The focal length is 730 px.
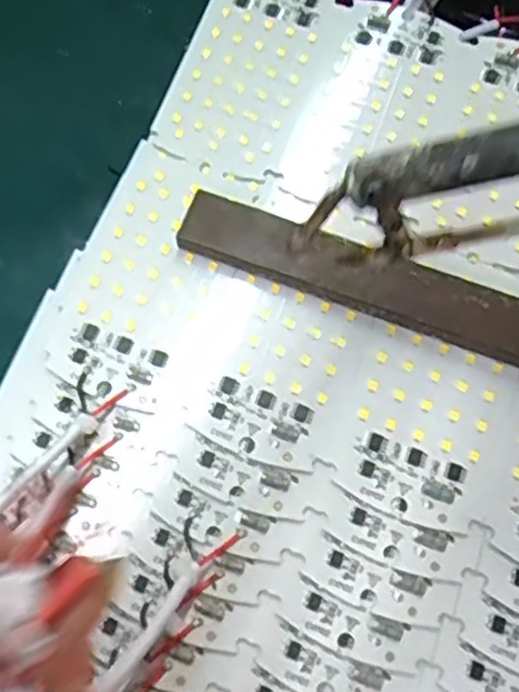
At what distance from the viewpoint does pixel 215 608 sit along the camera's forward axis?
0.232 metres

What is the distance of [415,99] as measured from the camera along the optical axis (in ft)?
0.886

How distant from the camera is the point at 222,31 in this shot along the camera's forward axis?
275 millimetres

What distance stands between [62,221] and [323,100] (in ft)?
0.375

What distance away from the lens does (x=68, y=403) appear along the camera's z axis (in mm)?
241

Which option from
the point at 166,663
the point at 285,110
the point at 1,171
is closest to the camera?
the point at 166,663

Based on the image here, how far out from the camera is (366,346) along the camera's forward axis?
0.247 m

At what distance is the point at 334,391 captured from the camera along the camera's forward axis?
24.3 cm

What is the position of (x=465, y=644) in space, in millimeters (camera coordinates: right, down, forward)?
(61, 88, 231)

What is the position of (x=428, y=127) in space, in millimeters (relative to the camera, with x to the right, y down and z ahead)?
(62, -81, 268)

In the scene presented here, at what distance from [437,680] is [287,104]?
196 mm

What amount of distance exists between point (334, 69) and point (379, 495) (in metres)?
0.155

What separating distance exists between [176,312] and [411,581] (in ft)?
0.366

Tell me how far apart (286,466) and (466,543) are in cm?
5.9

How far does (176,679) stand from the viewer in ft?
0.752

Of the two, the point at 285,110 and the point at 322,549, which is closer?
the point at 322,549

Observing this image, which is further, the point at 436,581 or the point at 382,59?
the point at 382,59

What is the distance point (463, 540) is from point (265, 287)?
101 millimetres

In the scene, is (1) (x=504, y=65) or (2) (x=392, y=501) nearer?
(2) (x=392, y=501)

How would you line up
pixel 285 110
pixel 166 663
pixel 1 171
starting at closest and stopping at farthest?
1. pixel 166 663
2. pixel 285 110
3. pixel 1 171

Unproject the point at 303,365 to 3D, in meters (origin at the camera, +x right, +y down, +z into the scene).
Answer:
(0.014, 0.006, 0.245)

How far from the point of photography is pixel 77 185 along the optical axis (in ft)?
0.979

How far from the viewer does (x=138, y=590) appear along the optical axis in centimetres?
23.3
